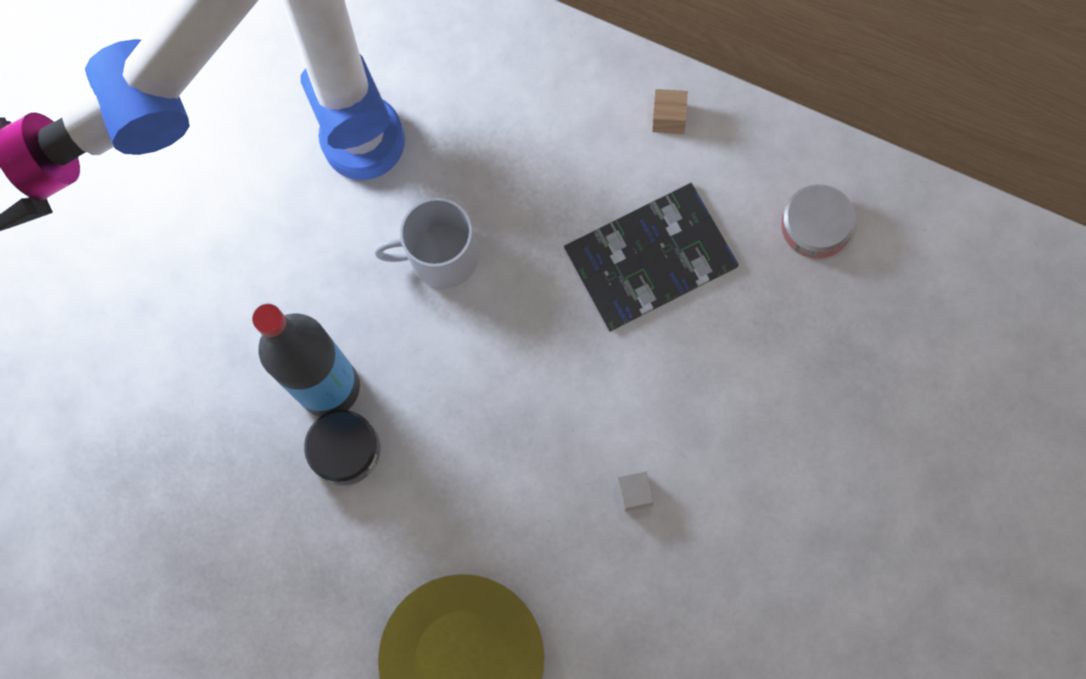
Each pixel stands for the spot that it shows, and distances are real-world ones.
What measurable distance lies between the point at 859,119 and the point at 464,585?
1.199m

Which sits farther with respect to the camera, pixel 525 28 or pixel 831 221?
pixel 525 28

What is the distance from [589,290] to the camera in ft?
5.442

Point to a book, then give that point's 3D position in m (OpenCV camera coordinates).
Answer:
(651, 256), at (0.130, -0.100, 1.666)

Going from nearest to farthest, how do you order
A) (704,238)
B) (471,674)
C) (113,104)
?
(113,104) < (471,674) < (704,238)

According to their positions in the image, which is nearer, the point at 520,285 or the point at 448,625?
the point at 448,625

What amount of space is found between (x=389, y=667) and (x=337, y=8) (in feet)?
2.363

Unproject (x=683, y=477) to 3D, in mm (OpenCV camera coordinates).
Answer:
(163, 160, 1604)

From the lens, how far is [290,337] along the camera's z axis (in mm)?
1406

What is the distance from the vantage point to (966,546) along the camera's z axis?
5.141ft

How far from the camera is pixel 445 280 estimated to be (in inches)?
64.88

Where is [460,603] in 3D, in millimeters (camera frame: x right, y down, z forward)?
(-94, 299, 1572)

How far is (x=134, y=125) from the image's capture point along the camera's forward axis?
4.415 feet

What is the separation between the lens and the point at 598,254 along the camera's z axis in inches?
65.74

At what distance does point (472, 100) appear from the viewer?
1741 mm

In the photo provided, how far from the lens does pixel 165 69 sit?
132.7cm

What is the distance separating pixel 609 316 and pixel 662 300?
0.065m

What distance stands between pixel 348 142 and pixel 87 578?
1.941 ft
